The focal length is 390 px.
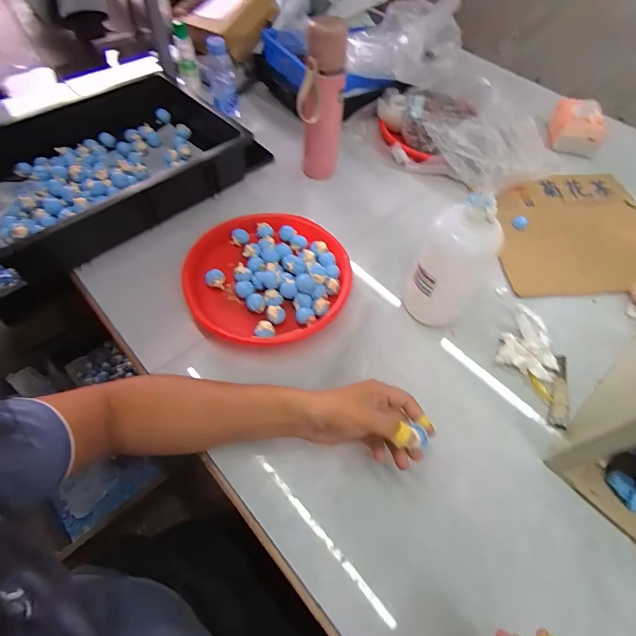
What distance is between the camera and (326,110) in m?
0.647

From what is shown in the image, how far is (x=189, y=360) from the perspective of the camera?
54.2cm

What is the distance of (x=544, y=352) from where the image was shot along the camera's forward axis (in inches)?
21.64

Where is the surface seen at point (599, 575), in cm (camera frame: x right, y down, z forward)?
(30.1, 27.6, 41.5)

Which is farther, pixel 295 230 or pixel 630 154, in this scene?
pixel 630 154

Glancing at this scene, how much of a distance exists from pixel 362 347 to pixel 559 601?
358mm

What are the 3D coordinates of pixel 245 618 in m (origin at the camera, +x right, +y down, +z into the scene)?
(-0.095, 0.390, 0.502)

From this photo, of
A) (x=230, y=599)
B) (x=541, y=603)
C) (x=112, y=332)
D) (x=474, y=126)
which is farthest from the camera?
(x=474, y=126)

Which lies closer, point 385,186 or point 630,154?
point 385,186

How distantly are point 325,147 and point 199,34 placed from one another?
0.449m

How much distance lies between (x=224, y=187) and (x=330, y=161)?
0.208m

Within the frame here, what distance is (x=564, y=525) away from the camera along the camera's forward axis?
44.5 centimetres

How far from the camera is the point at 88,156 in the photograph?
71.5 cm

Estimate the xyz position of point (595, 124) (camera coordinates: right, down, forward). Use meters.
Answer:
(0.575, -0.401, 0.801)

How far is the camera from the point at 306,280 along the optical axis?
57.2 centimetres

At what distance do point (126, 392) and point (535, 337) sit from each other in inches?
21.51

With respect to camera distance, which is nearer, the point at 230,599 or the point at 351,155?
the point at 230,599

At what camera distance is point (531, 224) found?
744 millimetres

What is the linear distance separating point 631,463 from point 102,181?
0.884m

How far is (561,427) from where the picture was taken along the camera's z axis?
0.505 meters

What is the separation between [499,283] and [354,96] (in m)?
0.518

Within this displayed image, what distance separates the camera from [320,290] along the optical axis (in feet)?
1.909

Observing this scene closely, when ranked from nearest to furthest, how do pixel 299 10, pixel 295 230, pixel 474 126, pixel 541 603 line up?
pixel 541 603
pixel 295 230
pixel 474 126
pixel 299 10
